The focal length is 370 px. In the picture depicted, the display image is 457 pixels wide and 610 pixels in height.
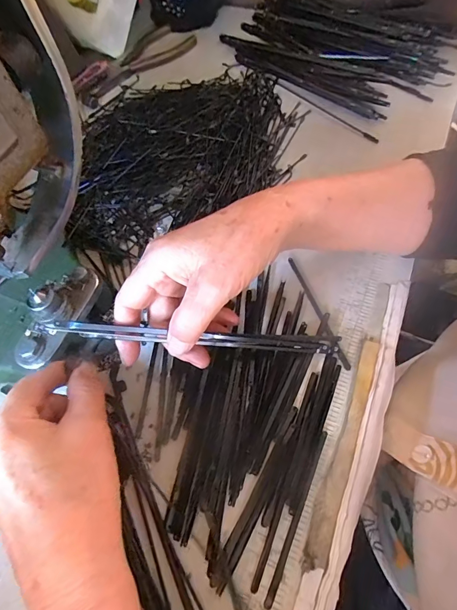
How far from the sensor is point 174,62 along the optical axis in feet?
1.51

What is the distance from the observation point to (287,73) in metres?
0.42

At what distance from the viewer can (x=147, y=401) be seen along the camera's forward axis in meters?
0.26

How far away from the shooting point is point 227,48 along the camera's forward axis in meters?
0.46

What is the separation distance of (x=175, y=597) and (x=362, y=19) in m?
0.56

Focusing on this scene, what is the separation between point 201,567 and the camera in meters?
0.21

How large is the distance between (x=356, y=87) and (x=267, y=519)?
410 mm

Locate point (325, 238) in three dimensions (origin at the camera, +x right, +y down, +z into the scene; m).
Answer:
(0.067, -0.046, 0.256)

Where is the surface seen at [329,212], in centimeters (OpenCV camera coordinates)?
(6.4, -5.8, 23.4)

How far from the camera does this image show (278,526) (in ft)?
0.72

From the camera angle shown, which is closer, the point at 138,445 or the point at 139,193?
the point at 138,445

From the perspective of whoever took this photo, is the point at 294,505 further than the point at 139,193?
No

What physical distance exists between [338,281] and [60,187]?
0.681 ft

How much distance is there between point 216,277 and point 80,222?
0.18 m

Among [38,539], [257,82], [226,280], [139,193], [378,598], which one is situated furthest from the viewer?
[257,82]

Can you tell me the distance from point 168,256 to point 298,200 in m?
0.09

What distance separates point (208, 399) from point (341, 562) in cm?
11.9

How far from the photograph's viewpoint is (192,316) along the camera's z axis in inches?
8.68

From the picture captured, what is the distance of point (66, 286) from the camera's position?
268 mm

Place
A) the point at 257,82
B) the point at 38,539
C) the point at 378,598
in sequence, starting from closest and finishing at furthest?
1. the point at 38,539
2. the point at 378,598
3. the point at 257,82

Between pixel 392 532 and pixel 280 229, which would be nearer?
pixel 280 229

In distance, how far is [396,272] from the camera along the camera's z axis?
29.3 centimetres

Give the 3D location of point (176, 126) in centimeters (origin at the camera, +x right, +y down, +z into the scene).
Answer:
(-5.2, -17.9, 37.3)
